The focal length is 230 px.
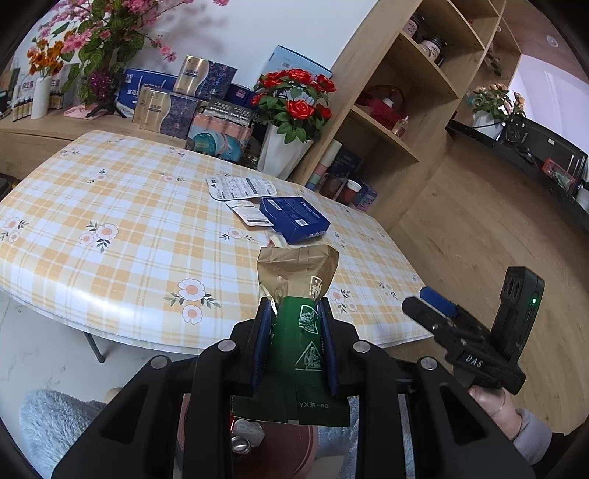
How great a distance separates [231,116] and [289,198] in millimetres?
445

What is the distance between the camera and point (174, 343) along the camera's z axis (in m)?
0.231

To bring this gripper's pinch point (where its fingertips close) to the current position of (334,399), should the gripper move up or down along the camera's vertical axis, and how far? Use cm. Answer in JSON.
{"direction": "down", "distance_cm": 2.3}

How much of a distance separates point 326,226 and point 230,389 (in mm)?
510

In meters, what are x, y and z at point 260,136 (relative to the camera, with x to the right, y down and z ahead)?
(-0.141, -0.466, 0.890)

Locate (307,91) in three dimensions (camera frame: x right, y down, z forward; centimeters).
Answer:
(4.5, -46.2, 56.7)

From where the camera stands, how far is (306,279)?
0.423 feet

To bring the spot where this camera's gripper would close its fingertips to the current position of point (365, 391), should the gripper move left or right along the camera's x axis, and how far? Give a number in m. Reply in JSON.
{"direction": "right", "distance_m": 0.023}

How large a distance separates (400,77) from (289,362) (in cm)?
129.2

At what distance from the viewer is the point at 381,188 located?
3.304ft

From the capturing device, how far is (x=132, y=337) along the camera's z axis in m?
0.206

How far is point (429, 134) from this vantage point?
78.0cm

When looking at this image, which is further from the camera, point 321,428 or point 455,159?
point 455,159

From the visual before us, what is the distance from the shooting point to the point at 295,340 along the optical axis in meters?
0.095

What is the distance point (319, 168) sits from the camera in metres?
0.817

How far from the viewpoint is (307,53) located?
75.4 cm

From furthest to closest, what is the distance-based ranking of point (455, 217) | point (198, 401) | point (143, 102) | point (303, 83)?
point (455, 217) > point (143, 102) > point (303, 83) > point (198, 401)

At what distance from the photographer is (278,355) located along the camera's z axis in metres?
0.089

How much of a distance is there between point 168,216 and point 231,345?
1.189ft

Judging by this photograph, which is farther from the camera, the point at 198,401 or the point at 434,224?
the point at 434,224

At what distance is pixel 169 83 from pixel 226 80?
258mm

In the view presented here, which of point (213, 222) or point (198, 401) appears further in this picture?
point (213, 222)

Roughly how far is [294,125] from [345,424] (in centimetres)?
73.9

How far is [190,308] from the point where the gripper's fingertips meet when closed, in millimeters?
191

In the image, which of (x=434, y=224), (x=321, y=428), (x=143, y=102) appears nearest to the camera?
(x=321, y=428)

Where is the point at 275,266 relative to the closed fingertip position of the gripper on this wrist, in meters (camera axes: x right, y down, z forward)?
(-0.010, -0.022, 0.006)

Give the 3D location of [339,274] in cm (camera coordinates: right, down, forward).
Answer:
(10.2, 6.4, 49.3)
